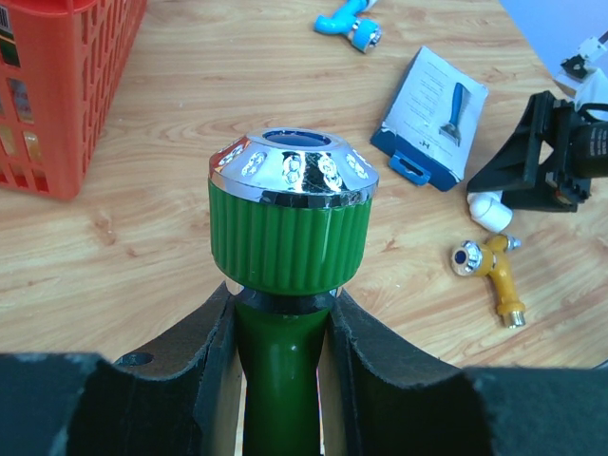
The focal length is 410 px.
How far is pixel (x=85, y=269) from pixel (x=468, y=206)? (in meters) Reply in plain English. Pixel (x=85, y=269) and pixel (x=468, y=206) sit about 0.432 m from each other.
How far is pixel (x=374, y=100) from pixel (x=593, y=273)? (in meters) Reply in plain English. Pixel (x=374, y=100) and pixel (x=593, y=273) sit about 0.367 m from each other.
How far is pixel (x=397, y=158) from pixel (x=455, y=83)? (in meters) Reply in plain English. Pixel (x=397, y=158) and pixel (x=455, y=83) sit about 0.176 m from each other.
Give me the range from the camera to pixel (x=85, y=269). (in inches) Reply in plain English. Looking through the camera, pixel (x=85, y=269) is about 12.5 in away.
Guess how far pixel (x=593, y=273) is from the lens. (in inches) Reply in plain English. Seen from the camera, pixel (x=593, y=273) lies at a depth of 21.8 in.
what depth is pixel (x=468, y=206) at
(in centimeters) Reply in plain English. Seen from the camera, pixel (x=468, y=206) lies at a depth of 51.7 cm.
